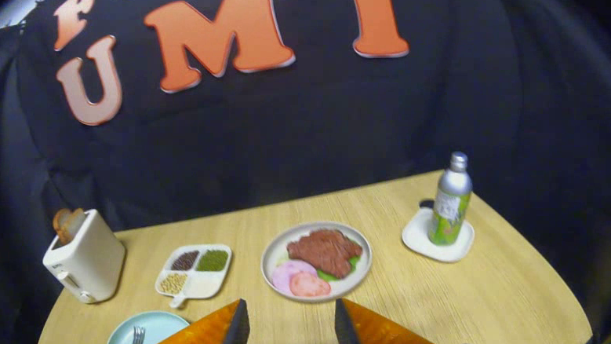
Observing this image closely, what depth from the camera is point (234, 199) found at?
2.480 ft

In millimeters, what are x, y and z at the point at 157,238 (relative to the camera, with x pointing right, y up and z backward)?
(-432, -212, -636)

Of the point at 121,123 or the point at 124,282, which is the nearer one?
the point at 124,282

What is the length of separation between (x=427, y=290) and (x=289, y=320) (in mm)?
237

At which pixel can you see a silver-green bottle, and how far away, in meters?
[452, 205], 0.397 meters

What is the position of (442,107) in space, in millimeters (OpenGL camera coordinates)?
(374, 212, -614)

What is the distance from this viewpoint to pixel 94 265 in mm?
381

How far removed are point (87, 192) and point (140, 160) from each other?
14.66 inches

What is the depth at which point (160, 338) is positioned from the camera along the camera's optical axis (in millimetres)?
298

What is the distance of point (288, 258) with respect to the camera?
47.7 cm

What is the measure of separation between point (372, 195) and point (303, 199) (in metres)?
0.193

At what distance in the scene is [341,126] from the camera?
648 mm

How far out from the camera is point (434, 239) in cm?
44.8

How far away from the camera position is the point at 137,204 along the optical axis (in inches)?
30.65

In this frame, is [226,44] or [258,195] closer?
[226,44]

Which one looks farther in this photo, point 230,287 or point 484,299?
point 230,287

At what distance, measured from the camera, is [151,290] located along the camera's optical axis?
429 mm

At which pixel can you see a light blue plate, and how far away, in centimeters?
[153, 328], 31.6 centimeters

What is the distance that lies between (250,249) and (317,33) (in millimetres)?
598

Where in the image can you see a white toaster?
(85, 263)
